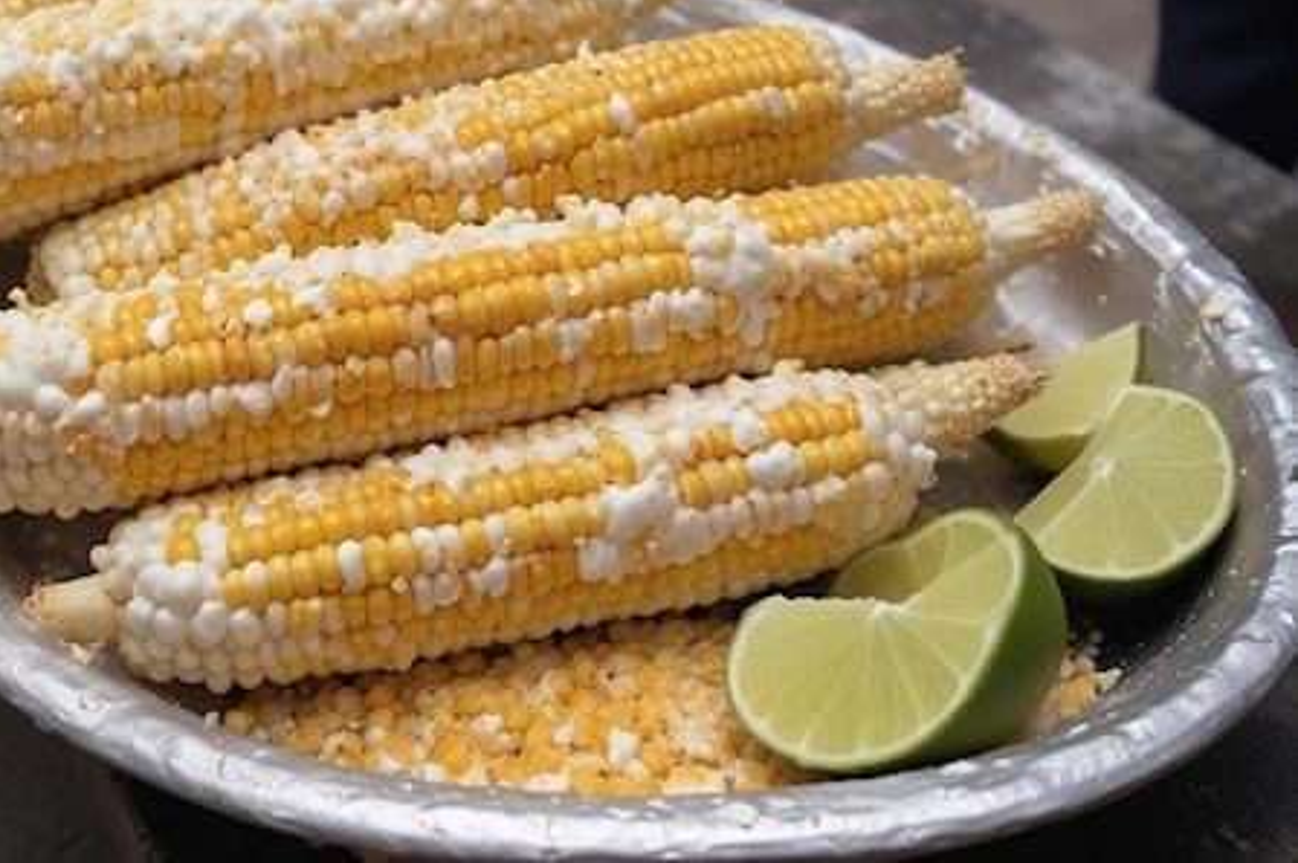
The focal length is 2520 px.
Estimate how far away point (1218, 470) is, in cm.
44.8
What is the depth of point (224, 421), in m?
0.421
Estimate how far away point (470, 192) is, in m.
0.464
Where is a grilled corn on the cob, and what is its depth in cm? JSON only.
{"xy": [421, 337], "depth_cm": 42.8}
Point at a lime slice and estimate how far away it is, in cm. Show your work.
Position in the image: (905, 650)
Edges: (740, 716), (1058, 592)
Size in the image = √((1058 − 740)² + (716 − 592)²) = 341 px
True size ≈ 5.6 cm
Depth = focal length × true size ÷ size in the image = 2520 × 5.6 ÷ 341 = 41.4 cm
